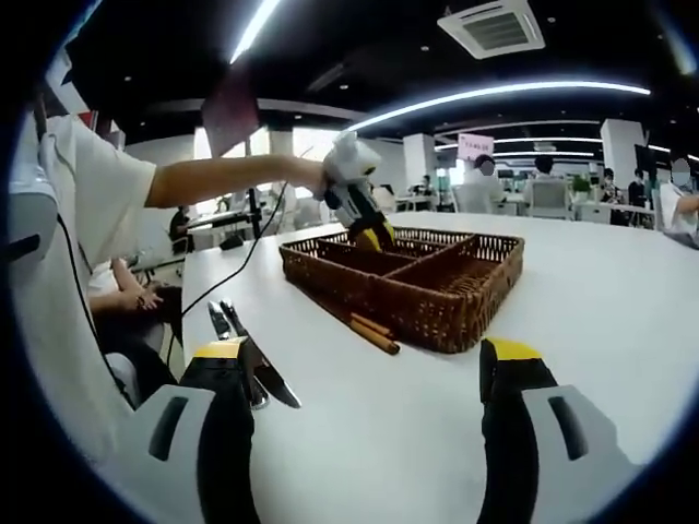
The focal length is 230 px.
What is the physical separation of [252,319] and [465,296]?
231mm

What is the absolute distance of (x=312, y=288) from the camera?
1.045 feet

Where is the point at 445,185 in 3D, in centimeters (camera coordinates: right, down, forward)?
(145.4, -101.6, 383.0)

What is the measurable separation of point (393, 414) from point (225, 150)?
3.915 ft

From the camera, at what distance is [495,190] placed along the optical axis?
1959 millimetres

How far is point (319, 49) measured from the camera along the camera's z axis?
223.1cm

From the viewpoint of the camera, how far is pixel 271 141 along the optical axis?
13.835 ft

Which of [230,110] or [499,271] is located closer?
[499,271]

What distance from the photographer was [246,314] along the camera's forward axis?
254 mm

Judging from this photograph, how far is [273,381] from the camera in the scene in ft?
0.47

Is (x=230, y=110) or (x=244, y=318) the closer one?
(x=244, y=318)

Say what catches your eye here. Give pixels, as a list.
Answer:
- counter (612, 317)
- knives (246, 344)

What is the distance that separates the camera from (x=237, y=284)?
0.36 metres

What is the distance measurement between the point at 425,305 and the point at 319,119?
17.862 ft

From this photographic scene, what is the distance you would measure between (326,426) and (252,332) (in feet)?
0.48

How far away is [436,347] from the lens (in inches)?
6.84

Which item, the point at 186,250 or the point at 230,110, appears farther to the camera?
the point at 186,250

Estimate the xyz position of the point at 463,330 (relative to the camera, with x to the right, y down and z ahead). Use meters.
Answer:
(0.079, 0.069, 0.160)
